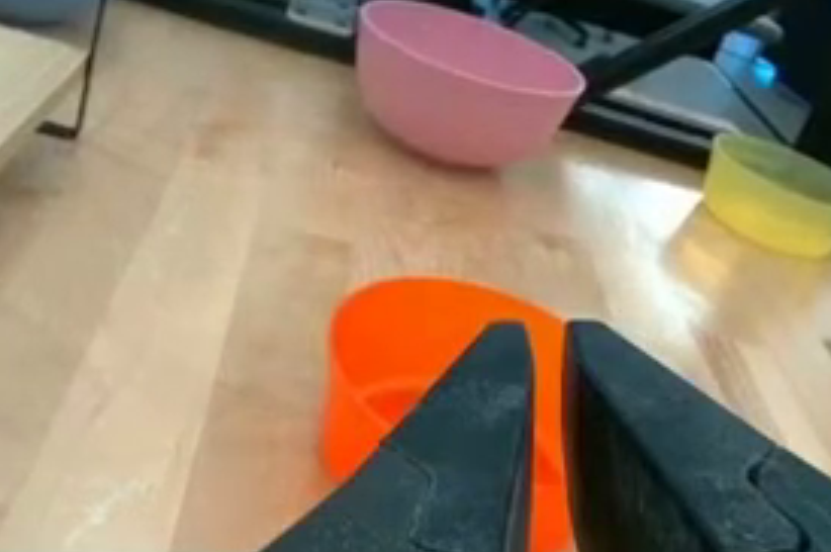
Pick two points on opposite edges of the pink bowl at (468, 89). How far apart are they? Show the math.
True size ≈ 13.0 cm
Edge pixels: (358, 50), (556, 127)
Apparent size = √((556 − 358)² + (127 − 50)²) = 212 px
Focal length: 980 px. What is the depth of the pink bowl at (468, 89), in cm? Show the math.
Depth = focal length × true size ÷ apparent size = 980 × 13.0 ÷ 212 = 60.1 cm
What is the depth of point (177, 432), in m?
0.321
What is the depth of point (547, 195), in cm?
63.4
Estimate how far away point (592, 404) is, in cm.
8.7
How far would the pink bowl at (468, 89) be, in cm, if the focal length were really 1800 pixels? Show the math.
Depth = focal length × true size ÷ apparent size = 1800 × 13.0 ÷ 212 = 110.4 cm
